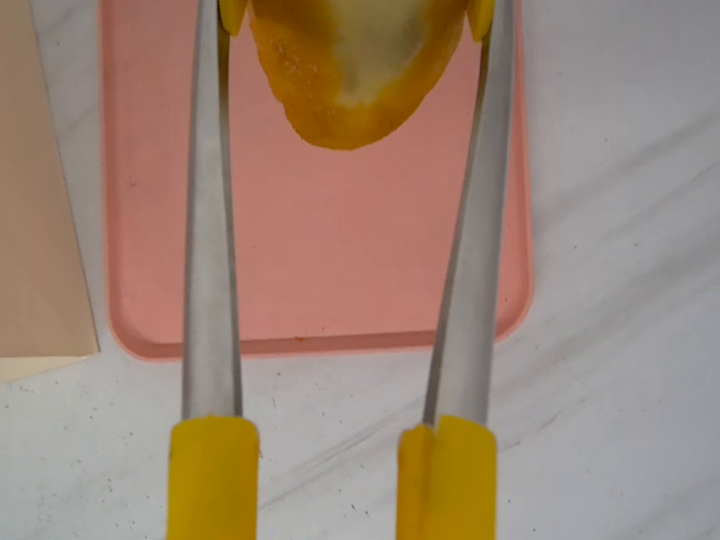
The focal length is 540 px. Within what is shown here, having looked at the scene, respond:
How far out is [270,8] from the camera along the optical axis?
14.3cm

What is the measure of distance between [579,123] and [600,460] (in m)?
0.184

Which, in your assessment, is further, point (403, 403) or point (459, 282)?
point (403, 403)

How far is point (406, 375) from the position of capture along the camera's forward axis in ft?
1.083

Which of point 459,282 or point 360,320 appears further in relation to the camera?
point 360,320

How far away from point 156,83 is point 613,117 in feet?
0.943

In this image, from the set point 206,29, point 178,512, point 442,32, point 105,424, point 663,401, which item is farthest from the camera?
point 105,424

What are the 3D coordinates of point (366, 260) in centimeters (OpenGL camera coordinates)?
(0.2, 0.4, -34.0)

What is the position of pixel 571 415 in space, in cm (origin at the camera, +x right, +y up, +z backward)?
(12.1, -8.0, -31.7)

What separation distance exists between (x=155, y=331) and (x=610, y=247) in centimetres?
28.5

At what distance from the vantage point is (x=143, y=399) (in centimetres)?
34.6

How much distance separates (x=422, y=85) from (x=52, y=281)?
0.948ft

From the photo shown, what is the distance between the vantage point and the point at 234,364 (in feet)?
0.260

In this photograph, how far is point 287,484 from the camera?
1.077 feet

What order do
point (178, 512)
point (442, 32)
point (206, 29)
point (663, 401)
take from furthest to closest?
point (663, 401), point (442, 32), point (206, 29), point (178, 512)

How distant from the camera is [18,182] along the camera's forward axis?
0.334 m

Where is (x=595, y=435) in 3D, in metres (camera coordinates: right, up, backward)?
(0.134, -0.091, -0.314)

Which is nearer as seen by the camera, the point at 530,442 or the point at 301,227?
the point at 530,442

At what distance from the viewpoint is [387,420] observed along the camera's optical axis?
0.327 m

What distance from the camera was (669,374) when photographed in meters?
0.314

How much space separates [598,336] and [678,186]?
91 millimetres

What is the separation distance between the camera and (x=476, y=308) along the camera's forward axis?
0.282 ft

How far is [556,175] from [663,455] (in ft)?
0.530
